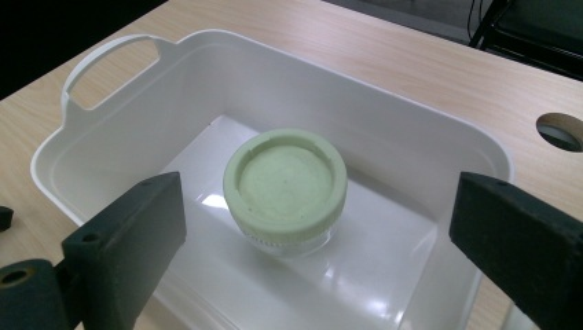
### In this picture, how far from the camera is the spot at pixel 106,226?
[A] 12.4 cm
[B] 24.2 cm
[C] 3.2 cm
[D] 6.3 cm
[D] 6.3 cm

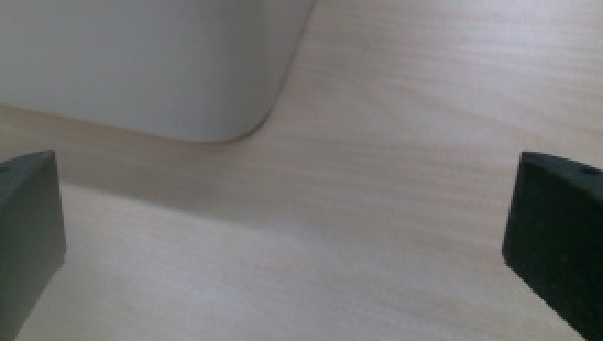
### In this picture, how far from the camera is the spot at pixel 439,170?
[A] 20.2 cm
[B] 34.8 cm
[A] 20.2 cm

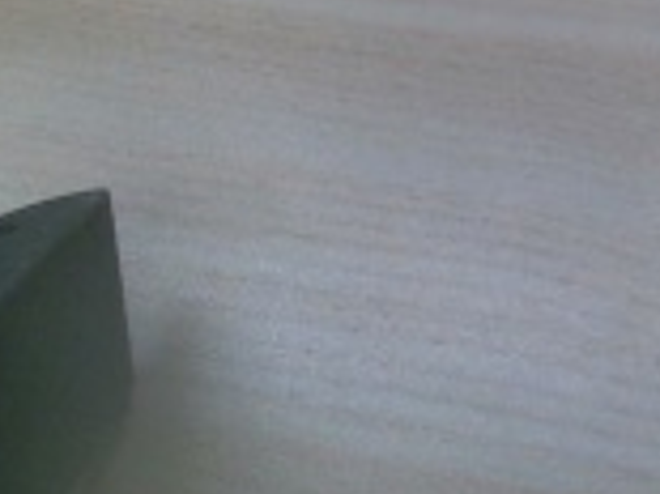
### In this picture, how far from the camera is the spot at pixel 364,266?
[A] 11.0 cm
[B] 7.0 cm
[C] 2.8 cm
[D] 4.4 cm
[A] 11.0 cm

